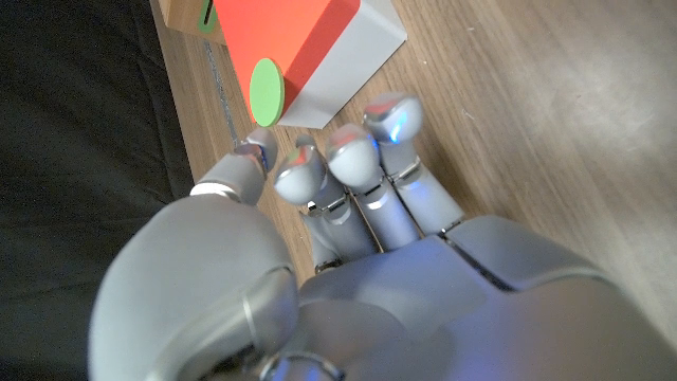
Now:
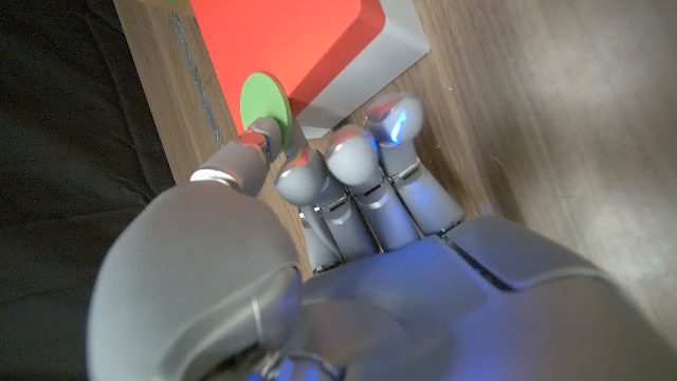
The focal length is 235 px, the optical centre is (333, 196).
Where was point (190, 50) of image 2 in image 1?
[218, 74]
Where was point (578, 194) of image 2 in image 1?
[541, 136]
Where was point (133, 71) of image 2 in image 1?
[170, 100]
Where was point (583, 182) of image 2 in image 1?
[544, 124]
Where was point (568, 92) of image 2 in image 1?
[520, 49]
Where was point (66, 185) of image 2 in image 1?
[104, 193]
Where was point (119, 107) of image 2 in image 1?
[155, 129]
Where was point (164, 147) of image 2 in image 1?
[190, 164]
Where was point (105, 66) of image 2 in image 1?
[148, 96]
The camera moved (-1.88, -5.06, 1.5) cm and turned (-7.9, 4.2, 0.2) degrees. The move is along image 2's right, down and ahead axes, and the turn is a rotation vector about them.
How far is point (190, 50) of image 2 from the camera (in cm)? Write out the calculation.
Match in image 1: (218, 74)
Lens distortion: small, but non-square pixels can throw off triangulation
Depth ≈ 36.4 cm
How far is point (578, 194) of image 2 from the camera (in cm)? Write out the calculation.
Match in image 1: (541, 136)
Lens distortion: small
Corrected for the turn = (541, 136) rotated by (7.9, -4.2, -0.2) degrees = (520, 104)
Parallax in y = 104 − 194 = -90 px
Pixels from centre = 104 − 196 = -92 px
Depth = (focal length × move down − pixels from centre × move ahead) ÷ parallax = (235 × (-5.06) − (-92) × 1.5) ÷ (-90) = (-1189.1 − (-138)) ÷ (-90) = -1051.1 ÷ (-90) = 11.7 cm
